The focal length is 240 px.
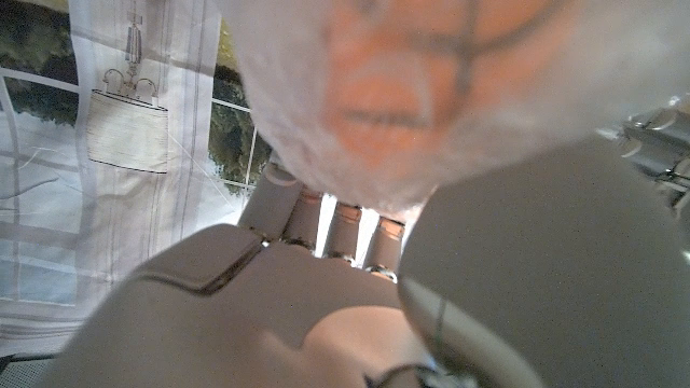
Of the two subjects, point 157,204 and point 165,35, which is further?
point 157,204

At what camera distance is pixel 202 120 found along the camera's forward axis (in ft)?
1.369

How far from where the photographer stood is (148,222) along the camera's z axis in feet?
1.446

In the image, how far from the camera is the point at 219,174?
44.7cm

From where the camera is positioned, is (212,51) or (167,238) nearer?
(212,51)

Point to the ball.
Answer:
(431, 75)

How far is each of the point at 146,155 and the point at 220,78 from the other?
0.594 feet

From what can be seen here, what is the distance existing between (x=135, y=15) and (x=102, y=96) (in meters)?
0.126

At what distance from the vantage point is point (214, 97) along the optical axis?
408 mm

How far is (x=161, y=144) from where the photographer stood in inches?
16.34

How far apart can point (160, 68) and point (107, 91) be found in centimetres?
9.0

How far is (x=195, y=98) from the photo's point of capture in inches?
15.82

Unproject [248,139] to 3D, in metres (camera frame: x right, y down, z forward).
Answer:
(-0.186, -0.107, 0.442)

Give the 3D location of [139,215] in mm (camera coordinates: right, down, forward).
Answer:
(-382, 21, 436)

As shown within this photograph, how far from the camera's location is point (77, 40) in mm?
351

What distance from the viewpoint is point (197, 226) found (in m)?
0.461
